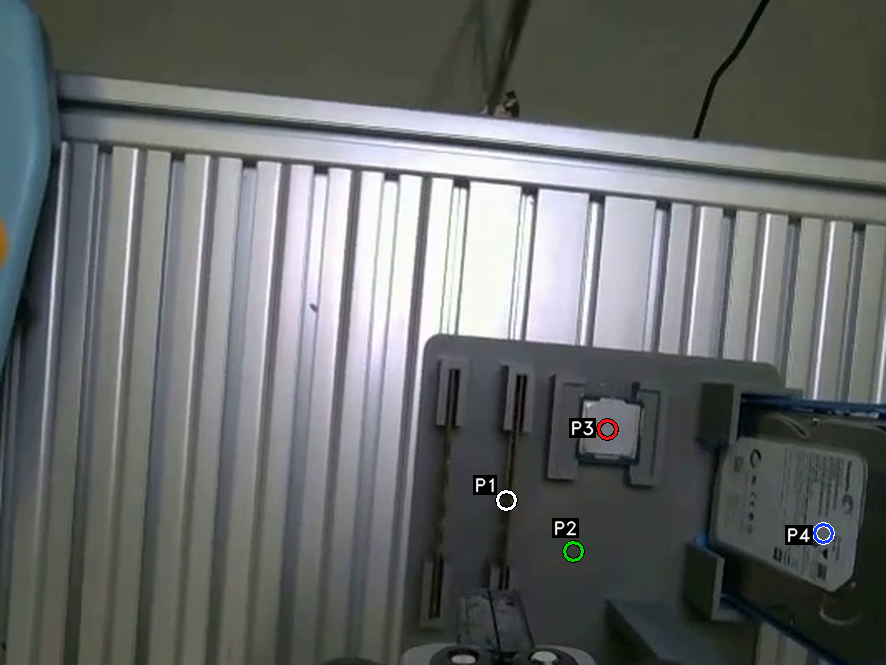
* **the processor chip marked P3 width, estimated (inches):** 1.4
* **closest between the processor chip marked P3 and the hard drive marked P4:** hard drive
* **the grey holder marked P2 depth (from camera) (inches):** 14.7
